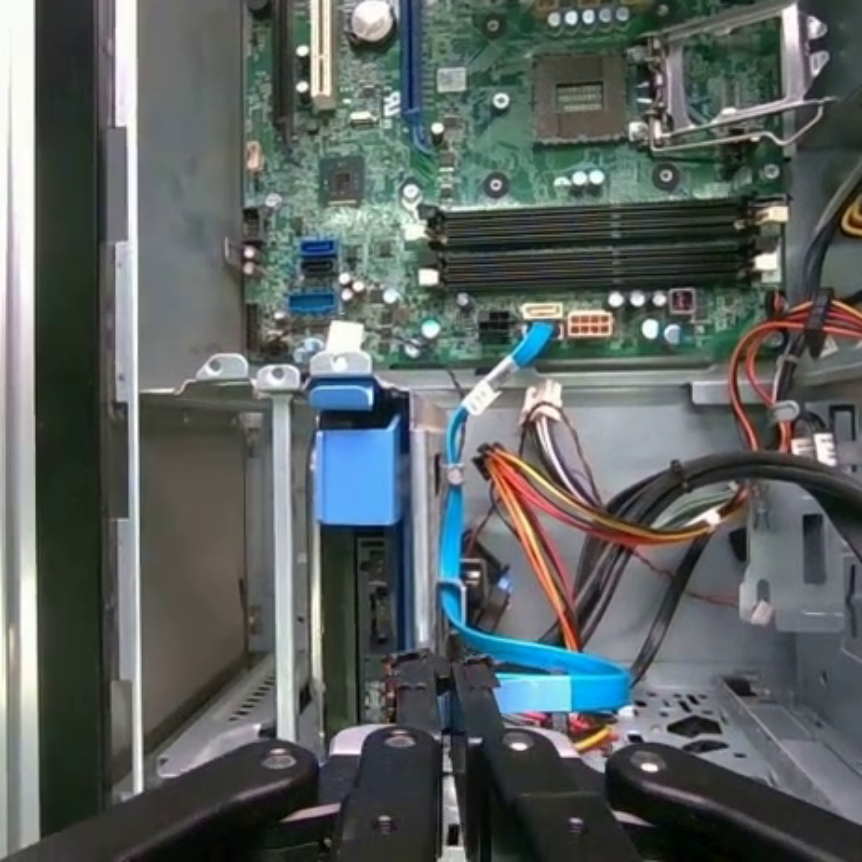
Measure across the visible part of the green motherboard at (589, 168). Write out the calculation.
True size: about 24.2 cm
Edge pixels: (242, 168), (784, 168)
Size in the image = 784 - 242 = 542 px
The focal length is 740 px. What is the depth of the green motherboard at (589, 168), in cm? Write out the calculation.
Depth = focal length * true size / size in the image = 740 * 24.2 / 542 = 33.0 cm
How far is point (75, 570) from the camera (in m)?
0.196
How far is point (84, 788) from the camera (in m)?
0.194
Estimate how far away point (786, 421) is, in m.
0.288
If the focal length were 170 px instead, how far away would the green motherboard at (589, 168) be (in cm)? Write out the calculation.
Depth = focal length * true size / size in the image = 170 * 24.2 / 542 = 7.6 cm
